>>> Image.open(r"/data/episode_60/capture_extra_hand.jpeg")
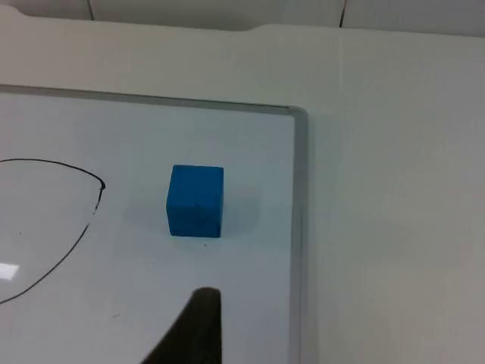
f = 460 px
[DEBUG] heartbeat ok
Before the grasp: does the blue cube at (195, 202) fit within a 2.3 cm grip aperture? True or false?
False.
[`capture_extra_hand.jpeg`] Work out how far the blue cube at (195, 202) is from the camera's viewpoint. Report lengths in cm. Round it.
41 cm.
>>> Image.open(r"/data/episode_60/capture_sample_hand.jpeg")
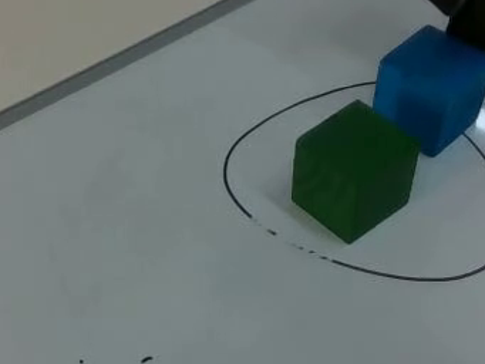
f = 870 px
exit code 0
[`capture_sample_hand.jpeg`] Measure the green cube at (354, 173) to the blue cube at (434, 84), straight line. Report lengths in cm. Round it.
8 cm.
